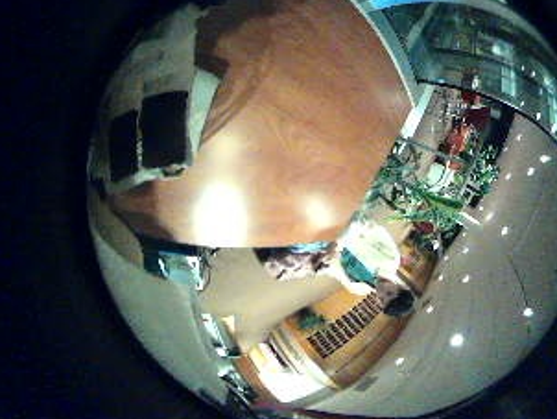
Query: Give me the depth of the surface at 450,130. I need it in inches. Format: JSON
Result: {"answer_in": 51.6}
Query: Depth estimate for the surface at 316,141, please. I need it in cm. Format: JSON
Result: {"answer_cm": 25.1}
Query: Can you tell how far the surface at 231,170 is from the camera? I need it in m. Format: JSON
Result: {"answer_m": 0.245}
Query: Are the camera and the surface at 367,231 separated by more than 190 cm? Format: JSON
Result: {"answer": false}
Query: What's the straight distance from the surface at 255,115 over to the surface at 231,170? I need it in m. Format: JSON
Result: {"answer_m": 0.100}
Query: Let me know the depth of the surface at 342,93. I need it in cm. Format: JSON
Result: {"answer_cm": 19.3}
